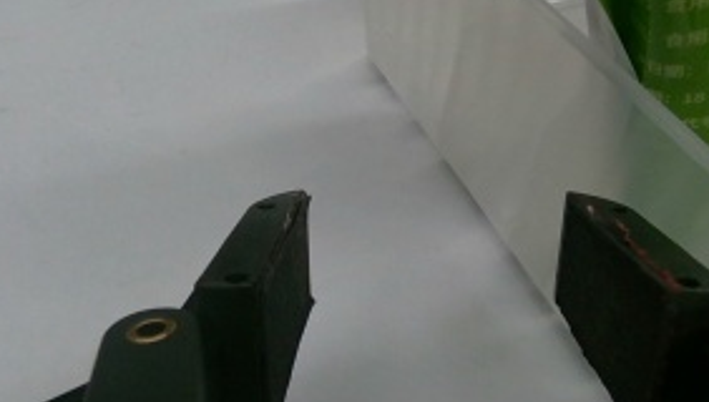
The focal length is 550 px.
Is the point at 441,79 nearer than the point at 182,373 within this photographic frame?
No

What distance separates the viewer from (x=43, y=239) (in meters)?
0.20

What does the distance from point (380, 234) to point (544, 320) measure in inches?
2.51

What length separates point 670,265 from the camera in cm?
7.0

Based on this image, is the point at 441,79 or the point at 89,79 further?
the point at 89,79

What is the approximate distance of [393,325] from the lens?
0.582ft

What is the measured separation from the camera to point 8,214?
0.664ft

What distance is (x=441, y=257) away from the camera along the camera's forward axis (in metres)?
0.19

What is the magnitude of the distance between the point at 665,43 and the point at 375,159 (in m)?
0.12

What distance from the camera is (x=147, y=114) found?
0.778 feet

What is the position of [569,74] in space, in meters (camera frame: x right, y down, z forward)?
(0.052, -0.031, 0.130)

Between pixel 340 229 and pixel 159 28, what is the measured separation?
0.501ft

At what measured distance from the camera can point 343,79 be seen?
255mm

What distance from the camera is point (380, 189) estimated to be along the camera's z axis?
213 mm

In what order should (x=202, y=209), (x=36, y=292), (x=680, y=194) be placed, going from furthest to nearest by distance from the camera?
(x=202, y=209)
(x=36, y=292)
(x=680, y=194)

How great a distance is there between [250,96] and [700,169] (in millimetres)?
187

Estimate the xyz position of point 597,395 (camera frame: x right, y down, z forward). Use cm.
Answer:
(7.5, 6.0, 16.3)

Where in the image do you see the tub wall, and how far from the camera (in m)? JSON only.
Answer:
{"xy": [478, 91], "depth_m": 0.174}
